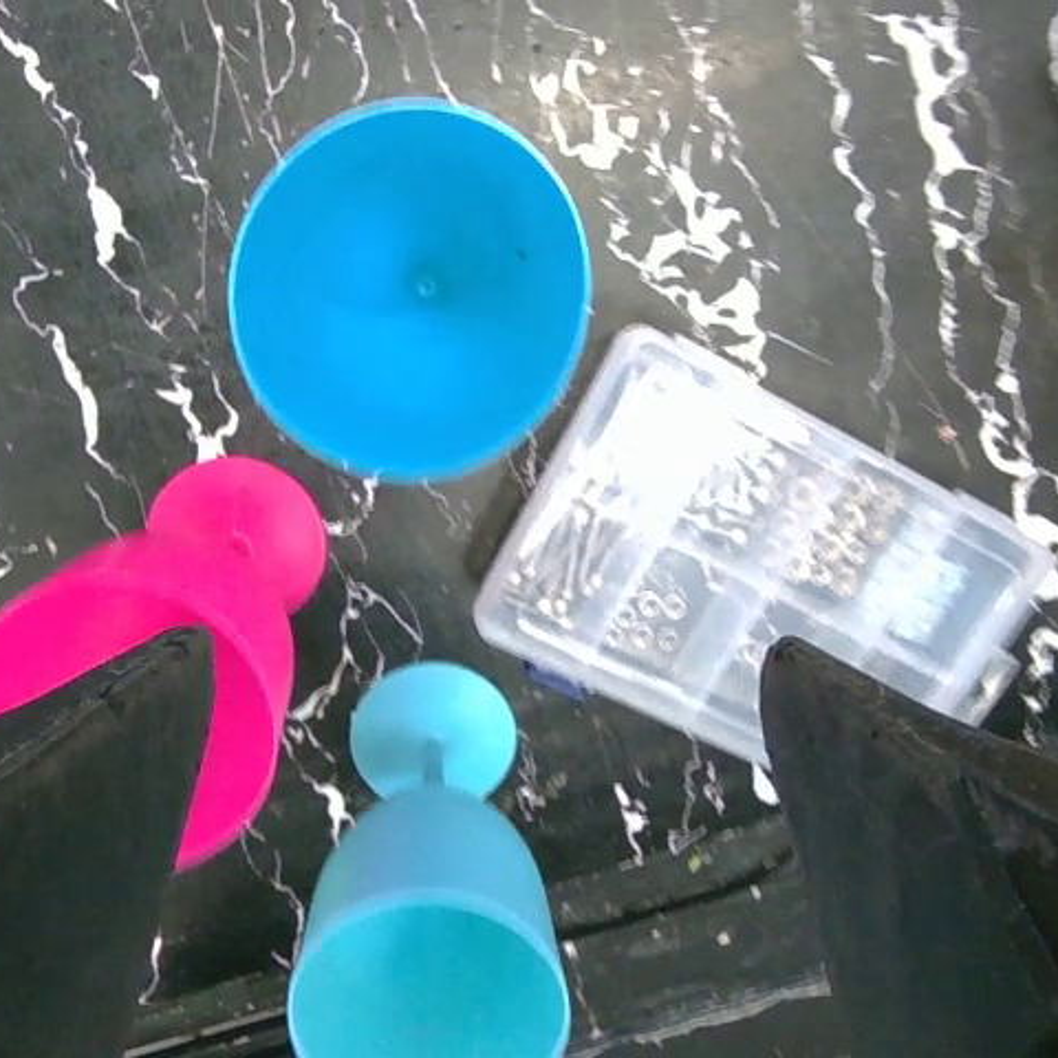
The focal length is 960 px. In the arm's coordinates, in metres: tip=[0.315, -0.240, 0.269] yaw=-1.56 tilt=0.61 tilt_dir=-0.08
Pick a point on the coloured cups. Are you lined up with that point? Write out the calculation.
Coloured cups: at (411, 287)
Going straight down, the gripper lands at: (450, 418)
Gap right in the picture ≈ -0.014 m
Gap up in the picture ≈ 0.052 m
Picture right, in the arm's axes = (cos(yaw), sin(yaw)) = (cos(-1.56), sin(-1.56)) = (0.011, -1.000)
Picture up, in the arm's axes = (-sin(yaw), cos(yaw)) = (1.000, 0.011)
Move = gap right · picture right + gap up · picture up = -0.014 · (0.011, -1.000) + 0.052 · (1.000, 0.011) = (0.052, 0.015) m
Target = tip + move = (0.315, -0.240) + (0.052, 0.015) = (0.367, -0.225) m
Distance to move = √(0.052² + 0.015²) = 0.054 m
Lined up (within 0.02 m)? 0.054 ≥ 0.02, so no
